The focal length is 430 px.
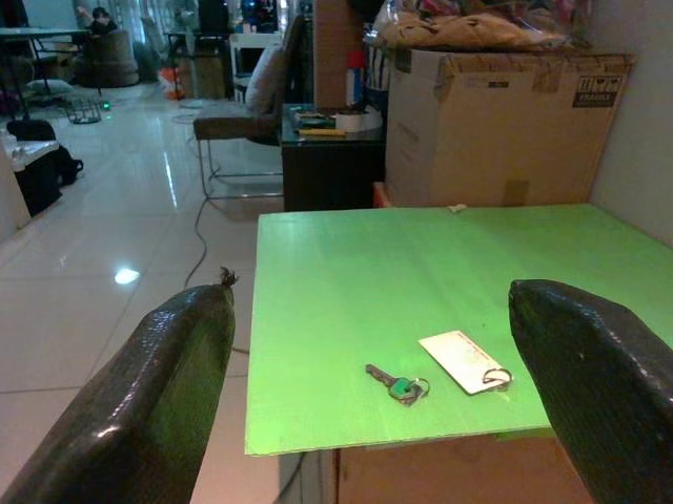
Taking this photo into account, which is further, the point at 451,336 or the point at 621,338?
the point at 451,336

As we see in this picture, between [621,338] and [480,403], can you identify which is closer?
[621,338]

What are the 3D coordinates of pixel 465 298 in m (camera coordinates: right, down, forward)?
(0.150, 0.058, 0.510)

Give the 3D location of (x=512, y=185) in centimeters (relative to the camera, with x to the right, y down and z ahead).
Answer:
(31.6, -11.8, 78.0)

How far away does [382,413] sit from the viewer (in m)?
0.360

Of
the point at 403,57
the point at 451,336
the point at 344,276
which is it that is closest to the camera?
the point at 451,336

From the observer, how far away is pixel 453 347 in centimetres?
42.9

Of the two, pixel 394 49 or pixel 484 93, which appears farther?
pixel 394 49

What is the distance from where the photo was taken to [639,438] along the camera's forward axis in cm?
6.4

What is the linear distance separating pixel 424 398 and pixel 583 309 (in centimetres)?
32.0

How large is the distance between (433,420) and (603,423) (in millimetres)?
307

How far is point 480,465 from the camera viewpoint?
0.480 meters

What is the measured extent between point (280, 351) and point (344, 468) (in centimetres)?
17.2

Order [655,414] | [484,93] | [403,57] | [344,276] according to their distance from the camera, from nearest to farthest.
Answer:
[655,414]
[344,276]
[484,93]
[403,57]

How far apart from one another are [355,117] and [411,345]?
863 mm

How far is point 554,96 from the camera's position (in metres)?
0.706

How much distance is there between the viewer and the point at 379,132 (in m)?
1.190

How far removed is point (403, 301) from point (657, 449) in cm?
44.2

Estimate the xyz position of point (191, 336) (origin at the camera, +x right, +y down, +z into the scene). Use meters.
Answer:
(-0.026, 0.015, 0.076)

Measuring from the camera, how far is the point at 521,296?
0.315 ft

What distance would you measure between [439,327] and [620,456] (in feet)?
1.319

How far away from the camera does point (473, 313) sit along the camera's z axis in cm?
48.3

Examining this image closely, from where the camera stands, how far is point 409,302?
502mm
